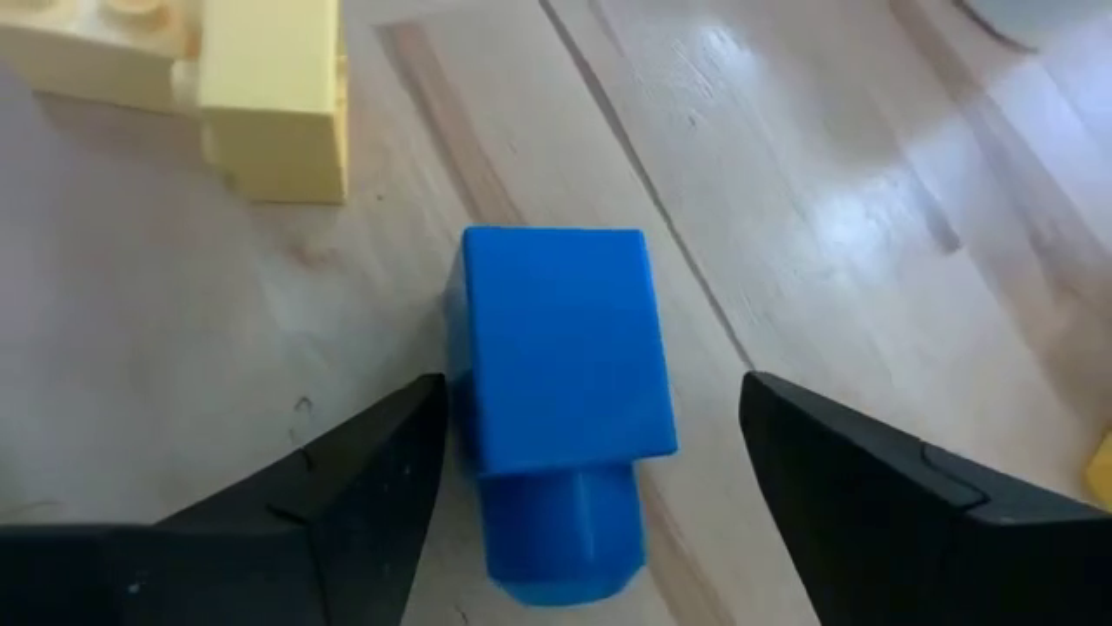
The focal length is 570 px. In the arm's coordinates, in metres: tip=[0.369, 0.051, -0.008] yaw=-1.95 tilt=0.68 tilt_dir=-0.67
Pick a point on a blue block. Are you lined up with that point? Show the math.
Blue block: pixel (560, 409)
Going straight down, the gripper lands at: (608, 406)
Error right in the picture ≈ -0.016 m
Error up in the picture ≈ -0.004 m
Picture right, in the arm's axes = (cos(yaw), sin(yaw)) = (cos(-1.95), sin(-1.95)) = (-0.370, -0.929)
Picture up, in the arm's axes = (-sin(yaw), cos(yaw)) = (0.929, -0.370)
Move = error right * picture right + error up * picture up = -0.016 * (-0.370, -0.929) + (-0.004) * (0.929, -0.370) = (0.002, 0.016) m
Target = tip + move = (0.369, 0.051) + (0.002, 0.016) = (0.371, 0.067) m
Distance to move = sqrt(0.002^2 + 0.016^2) = 0.016 m
Lined up (within 0.02 m)? 0.016 < 0.02, so yes
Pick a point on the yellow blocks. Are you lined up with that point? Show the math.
Yellow blocks: pixel (261, 70)
Going straight down, the gripper lands at: (608, 406)
Error right in the picture ≈ -0.060 m
Error up in the picture ≈ 0.043 m
Picture right, in the arm's axes = (cos(yaw), sin(yaw)) = (cos(-1.95), sin(-1.95)) = (-0.370, -0.929)
Picture up, in the arm's axes = (-sin(yaw), cos(yaw)) = (0.929, -0.370)
Move = error right * picture right + error up * picture up = -0.060 * (-0.370, -0.929) + 0.043 * (0.929, -0.370) = (0.062, 0.040) m
Target = tip + move = (0.369, 0.051) + (0.062, 0.040) = (0.431, 0.091) m
Distance to move = sqrt(0.062^2 + 0.040^2) = 0.074 m
Lined up (within 0.02 m)? 0.074 >= 0.02, so no
